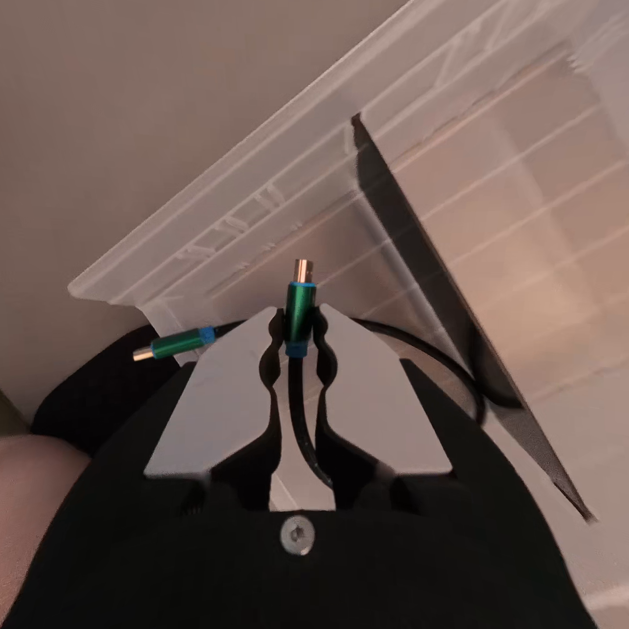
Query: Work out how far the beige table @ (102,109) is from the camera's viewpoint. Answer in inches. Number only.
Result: 8
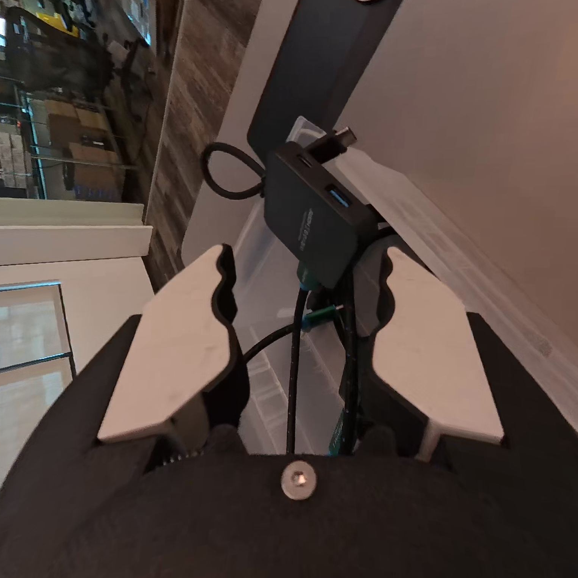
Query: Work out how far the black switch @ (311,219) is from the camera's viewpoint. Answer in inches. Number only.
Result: 5
